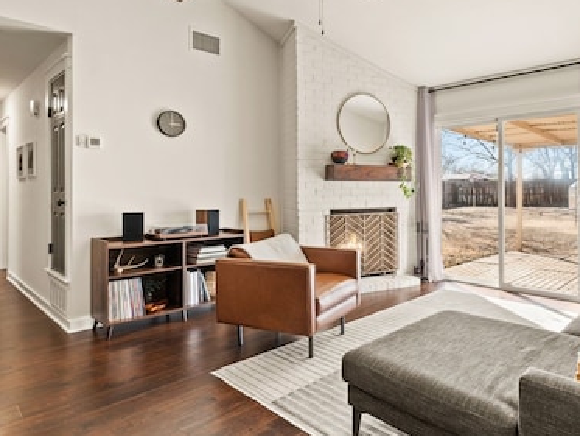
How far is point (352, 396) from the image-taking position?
192 cm

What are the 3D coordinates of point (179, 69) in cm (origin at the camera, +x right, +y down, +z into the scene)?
(-101, -144, 431)

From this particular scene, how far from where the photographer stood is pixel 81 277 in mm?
3977

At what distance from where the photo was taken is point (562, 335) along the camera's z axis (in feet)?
6.28

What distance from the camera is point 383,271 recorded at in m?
5.00

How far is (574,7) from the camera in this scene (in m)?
2.96

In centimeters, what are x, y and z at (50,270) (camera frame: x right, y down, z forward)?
(-216, 47, 451)

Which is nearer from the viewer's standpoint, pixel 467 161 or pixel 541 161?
pixel 541 161

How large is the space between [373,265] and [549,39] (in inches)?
117

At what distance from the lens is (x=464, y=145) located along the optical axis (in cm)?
492

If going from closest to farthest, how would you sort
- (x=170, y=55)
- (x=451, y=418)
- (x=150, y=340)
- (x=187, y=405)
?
1. (x=451, y=418)
2. (x=187, y=405)
3. (x=150, y=340)
4. (x=170, y=55)

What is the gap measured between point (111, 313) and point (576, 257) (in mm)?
4307

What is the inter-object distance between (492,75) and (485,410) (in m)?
4.05

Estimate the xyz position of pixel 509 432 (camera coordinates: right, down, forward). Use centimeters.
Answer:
(71, 69, 129)

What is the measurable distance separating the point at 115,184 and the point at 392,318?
2705 mm

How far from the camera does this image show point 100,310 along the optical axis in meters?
3.77

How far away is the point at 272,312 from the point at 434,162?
312 cm

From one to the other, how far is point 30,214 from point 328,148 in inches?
133

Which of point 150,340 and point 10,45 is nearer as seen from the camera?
point 150,340

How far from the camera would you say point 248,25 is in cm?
471

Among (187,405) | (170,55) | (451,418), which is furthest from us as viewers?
(170,55)

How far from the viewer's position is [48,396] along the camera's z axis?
2.72 m
